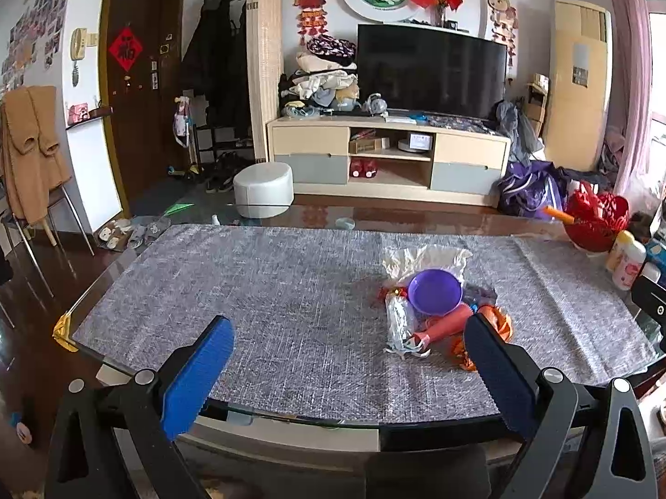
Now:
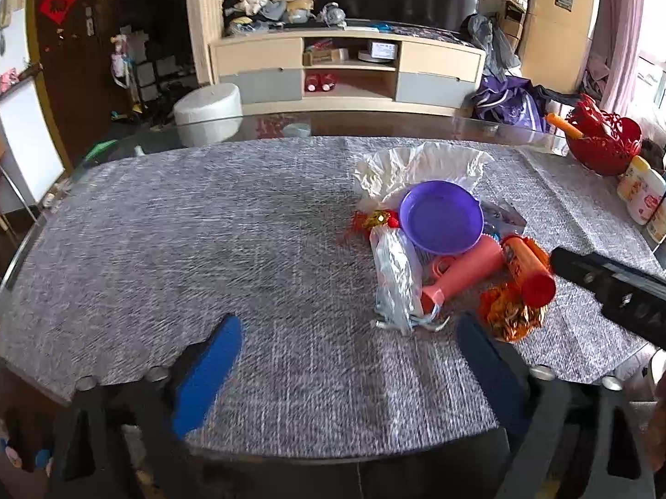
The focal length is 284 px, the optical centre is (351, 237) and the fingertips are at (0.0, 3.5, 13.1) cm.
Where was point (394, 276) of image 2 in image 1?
[396, 322]
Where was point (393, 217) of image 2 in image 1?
[404, 291]
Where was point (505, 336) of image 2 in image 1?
[464, 363]
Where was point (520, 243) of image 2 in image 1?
[488, 310]
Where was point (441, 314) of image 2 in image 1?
[426, 348]
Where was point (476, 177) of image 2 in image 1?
[461, 267]
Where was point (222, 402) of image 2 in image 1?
[288, 387]
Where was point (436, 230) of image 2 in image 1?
[430, 300]
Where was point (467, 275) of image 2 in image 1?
[447, 327]
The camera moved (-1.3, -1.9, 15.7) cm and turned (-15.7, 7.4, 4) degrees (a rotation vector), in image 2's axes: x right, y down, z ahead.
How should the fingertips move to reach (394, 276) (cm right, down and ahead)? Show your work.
In image 1: (396, 322)
Lens distortion: too large to triangulate
Depth by eye ≈ 17.2 cm
Right of the camera = (x − centre x) × depth ÷ focal length = (394 − 351) × 17.2 ÷ 284 = 2.6 cm
Down from the camera = (y − centre y) × depth ÷ focal length = (276 − 237) × 17.2 ÷ 284 = 2.4 cm
Offset = (right, down, depth) − fingertips = (2.6, 2.4, 17.2) − (0.0, 3.5, 13.1) = (2.6, -1.1, 4.1) cm
Would the fingertips close on that exact spot? no
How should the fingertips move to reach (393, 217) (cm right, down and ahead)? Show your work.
In image 1: (404, 291)
Lens distortion: small
With the camera's turn undone = (404, 291) rotated by (15.7, -7.4, -4) degrees = (367, 210)
Parallax in x = 367 − 393 = -26 px
Pixels from centre = 367 − 351 = 16 px
Depth = (focal length × move right − pixels from centre × move ahead) ÷ parallax = (284 × (-1.3) − 16 × 15.7) ÷ (-26) = (-369.2 − 251.2) ÷ (-26) = -620.4 ÷ (-26) = 23.9 cm
Right of the camera = (x − centre x) × depth ÷ focal length = (393 − 351) × 23.9 ÷ 284 = 3.5 cm
Down from the camera = (y − centre y) × depth ÷ focal length = (217 − 237) × 23.9 ÷ 284 = -1.7 cm
Offset = (right, down, depth) − fingertips = (3.5, -1.7, 23.9) − (0.0, 3.5, 13.1) = (3.5, -5.2, 10.8) cm
Would the fingertips close on that exact spot? no
